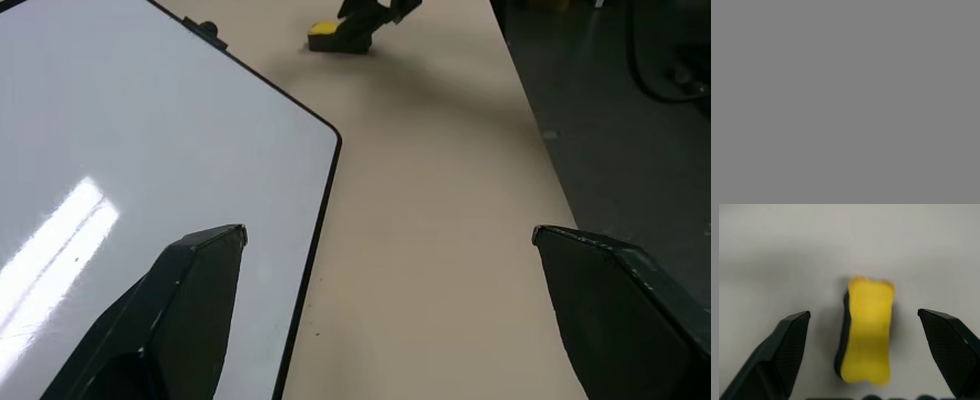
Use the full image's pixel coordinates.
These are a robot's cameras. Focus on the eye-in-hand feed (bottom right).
Relative to the camera, the eraser at pixel (866, 330) sits at a depth of 11.9 cm.
In the real world, the longest dimension of the eraser at pixel (866, 330) is about 7.7 cm.
Edge to edge, the eraser at pixel (866, 330) spans 3.7 cm.
